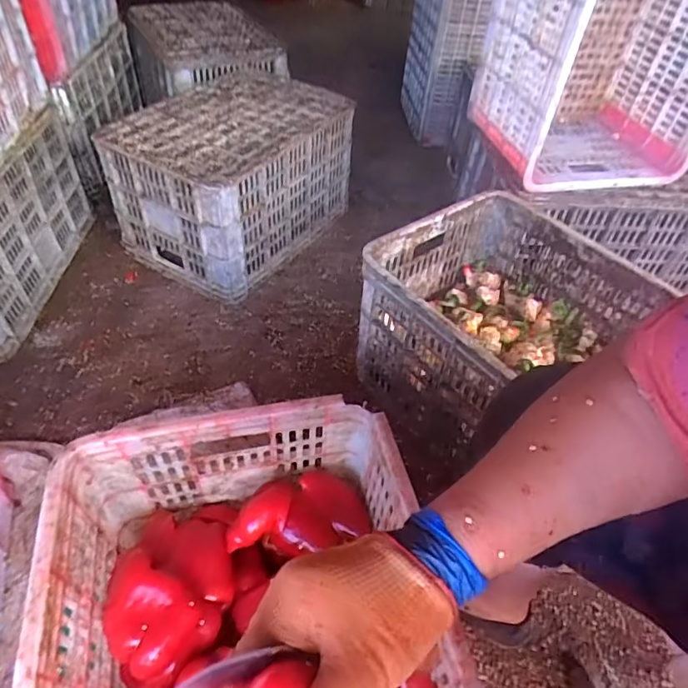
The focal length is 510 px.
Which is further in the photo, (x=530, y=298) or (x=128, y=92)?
(x=128, y=92)

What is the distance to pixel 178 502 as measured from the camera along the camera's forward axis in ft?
2.208

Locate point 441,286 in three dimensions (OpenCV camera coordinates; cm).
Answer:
(19.7, -11.6, 103.3)

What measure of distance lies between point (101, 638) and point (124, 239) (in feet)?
2.847

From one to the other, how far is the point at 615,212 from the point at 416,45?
0.842m

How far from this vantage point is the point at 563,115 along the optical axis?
115.8 cm

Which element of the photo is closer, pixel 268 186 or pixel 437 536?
pixel 437 536

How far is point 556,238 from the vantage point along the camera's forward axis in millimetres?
917

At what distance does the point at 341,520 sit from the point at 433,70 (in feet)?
4.084

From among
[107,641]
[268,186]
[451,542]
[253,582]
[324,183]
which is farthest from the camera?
[324,183]

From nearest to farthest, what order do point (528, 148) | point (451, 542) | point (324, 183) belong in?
1. point (451, 542)
2. point (528, 148)
3. point (324, 183)

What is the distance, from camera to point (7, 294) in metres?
0.964

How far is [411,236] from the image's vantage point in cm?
85.2

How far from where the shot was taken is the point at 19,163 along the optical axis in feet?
3.180

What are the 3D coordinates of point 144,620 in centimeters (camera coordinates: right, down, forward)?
(-21.0, 29.1, 53.6)

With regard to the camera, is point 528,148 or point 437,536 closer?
point 437,536

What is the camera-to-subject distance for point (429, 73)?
1.403 metres

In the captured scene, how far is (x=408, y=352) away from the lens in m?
0.822

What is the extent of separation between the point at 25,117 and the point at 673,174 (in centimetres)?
127.9

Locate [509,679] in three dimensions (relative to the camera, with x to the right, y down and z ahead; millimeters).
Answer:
(217, 440, 669)

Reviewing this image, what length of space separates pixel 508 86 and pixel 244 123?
52.3cm

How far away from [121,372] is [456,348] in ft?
2.079

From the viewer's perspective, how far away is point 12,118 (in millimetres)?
947
